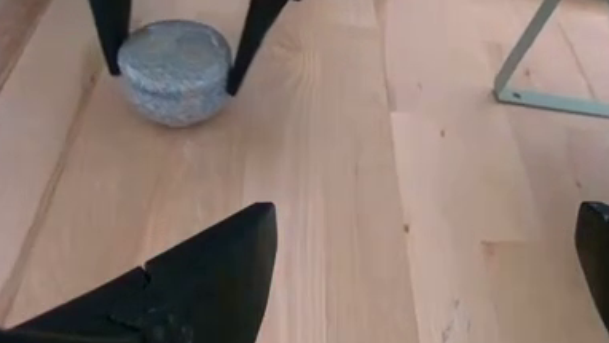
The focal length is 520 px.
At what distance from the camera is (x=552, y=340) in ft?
0.89

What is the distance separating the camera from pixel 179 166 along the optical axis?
1.002 feet

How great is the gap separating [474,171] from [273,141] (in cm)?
13.3

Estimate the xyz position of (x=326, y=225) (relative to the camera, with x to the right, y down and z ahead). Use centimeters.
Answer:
(1.3, 3.0, 29.5)

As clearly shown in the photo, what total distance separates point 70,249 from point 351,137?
169mm

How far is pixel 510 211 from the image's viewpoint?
0.32 metres

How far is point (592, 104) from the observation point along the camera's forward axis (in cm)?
39.1

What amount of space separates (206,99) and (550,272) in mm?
226

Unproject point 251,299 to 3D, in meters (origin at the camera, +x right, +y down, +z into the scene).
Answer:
(-0.009, 0.022, 0.095)

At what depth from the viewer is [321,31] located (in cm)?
39.7

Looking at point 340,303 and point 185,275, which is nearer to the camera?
point 185,275

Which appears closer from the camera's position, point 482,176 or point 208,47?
point 208,47

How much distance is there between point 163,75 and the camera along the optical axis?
0.29m

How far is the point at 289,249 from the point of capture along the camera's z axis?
283 mm

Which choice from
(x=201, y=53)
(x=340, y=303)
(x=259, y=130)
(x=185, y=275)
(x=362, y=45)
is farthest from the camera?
(x=362, y=45)

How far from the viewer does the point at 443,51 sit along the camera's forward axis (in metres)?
0.41

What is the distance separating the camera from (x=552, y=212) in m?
0.32

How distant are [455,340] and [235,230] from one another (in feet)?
0.68

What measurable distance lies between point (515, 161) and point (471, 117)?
4.6 cm

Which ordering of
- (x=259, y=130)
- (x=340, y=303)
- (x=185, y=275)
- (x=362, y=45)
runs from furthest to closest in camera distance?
(x=362, y=45) → (x=259, y=130) → (x=340, y=303) → (x=185, y=275)

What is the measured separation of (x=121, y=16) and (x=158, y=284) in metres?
0.27

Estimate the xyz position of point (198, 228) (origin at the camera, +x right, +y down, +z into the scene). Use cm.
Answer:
(-5.4, 3.0, 28.4)

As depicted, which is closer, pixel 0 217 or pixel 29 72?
pixel 0 217
